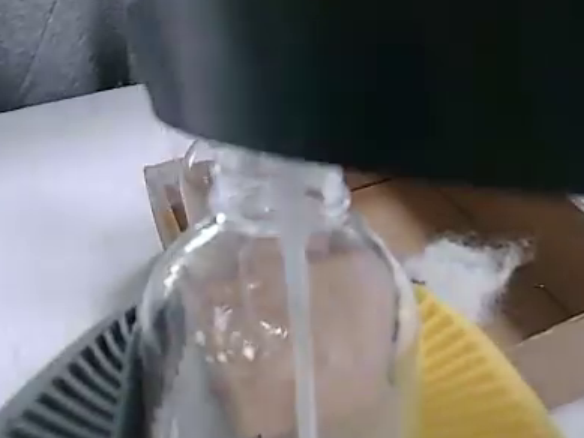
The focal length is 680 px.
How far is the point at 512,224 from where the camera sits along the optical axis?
1.037ft

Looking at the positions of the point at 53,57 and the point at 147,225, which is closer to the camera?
the point at 147,225

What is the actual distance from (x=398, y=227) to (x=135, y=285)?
13.5cm

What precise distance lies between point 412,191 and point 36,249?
20.3 centimetres

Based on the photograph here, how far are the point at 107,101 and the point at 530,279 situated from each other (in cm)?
30.9

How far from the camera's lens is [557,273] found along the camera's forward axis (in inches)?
11.63

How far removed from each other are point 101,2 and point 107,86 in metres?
0.068

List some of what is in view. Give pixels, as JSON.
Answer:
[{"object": "bottle", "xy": [279, 300]}]

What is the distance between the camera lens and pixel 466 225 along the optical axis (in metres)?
0.347

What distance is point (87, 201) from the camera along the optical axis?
385mm

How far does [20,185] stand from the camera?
399mm

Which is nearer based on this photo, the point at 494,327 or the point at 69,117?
the point at 494,327

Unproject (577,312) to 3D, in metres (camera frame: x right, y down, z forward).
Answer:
(0.117, 0.038, 0.291)

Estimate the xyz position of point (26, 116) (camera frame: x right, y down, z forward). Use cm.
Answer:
(-18.6, -7.2, 46.3)

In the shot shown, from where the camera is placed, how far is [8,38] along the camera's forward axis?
17.66 inches

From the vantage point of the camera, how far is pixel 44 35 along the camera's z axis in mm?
450

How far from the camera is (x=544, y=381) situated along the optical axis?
0.250m

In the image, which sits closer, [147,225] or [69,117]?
[147,225]
